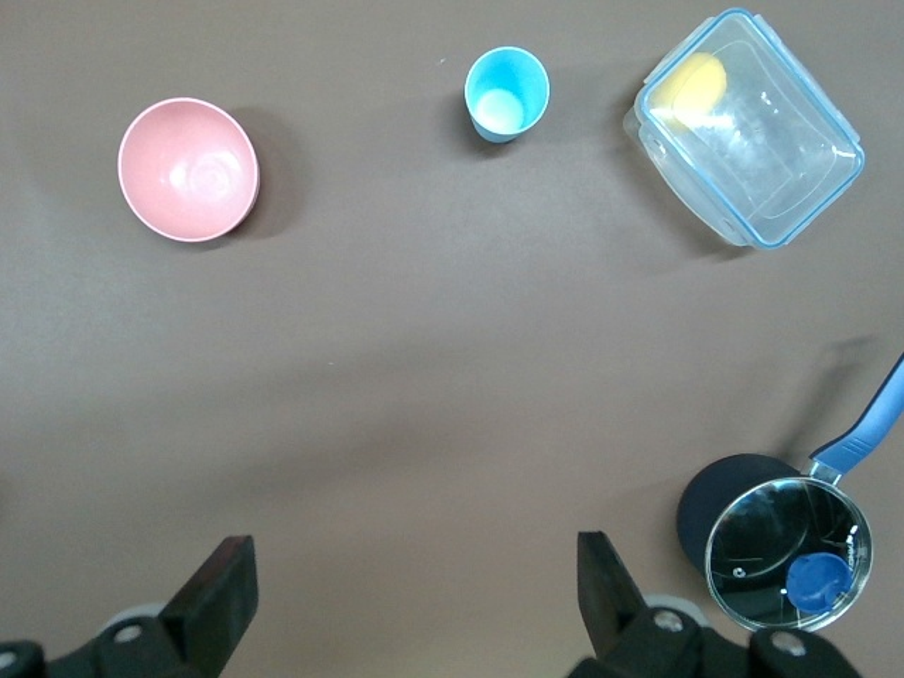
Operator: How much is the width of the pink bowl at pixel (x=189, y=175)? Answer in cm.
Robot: 13.1cm.
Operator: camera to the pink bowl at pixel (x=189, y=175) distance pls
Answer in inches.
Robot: 22.2in.
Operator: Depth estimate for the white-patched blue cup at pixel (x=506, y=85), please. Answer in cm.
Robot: 55.4cm.
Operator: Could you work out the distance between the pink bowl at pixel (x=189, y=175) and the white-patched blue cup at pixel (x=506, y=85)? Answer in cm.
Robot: 34.0cm.
